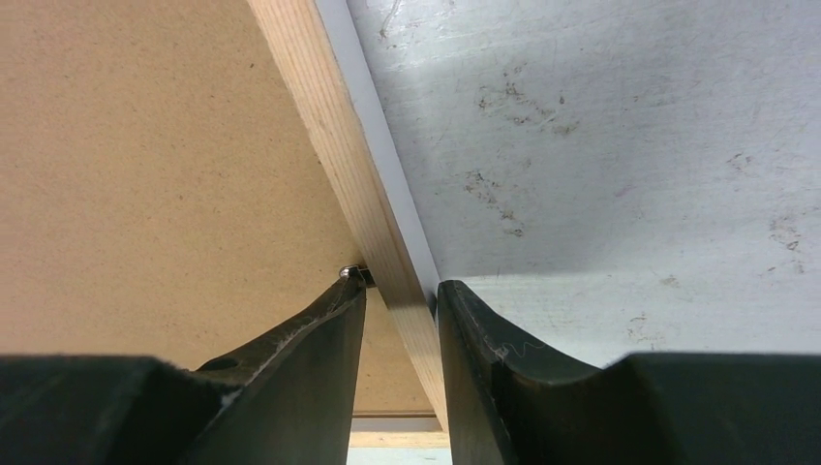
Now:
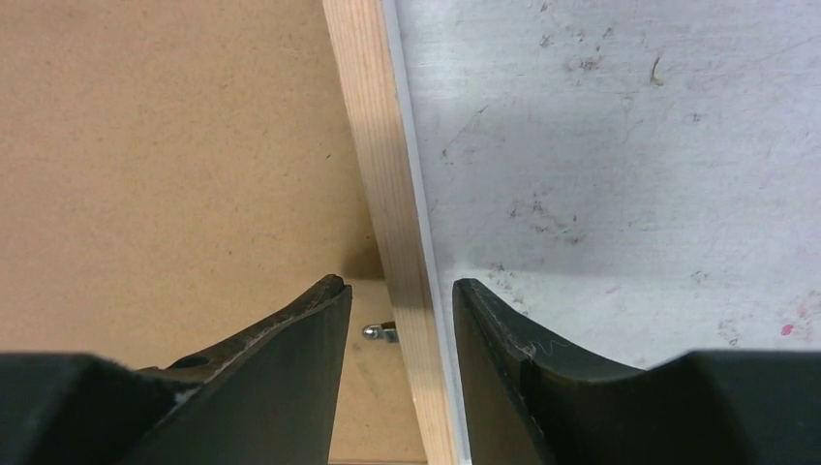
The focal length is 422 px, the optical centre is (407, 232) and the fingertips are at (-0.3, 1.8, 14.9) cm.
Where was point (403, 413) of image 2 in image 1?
[401, 361]
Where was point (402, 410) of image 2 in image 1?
[400, 358]
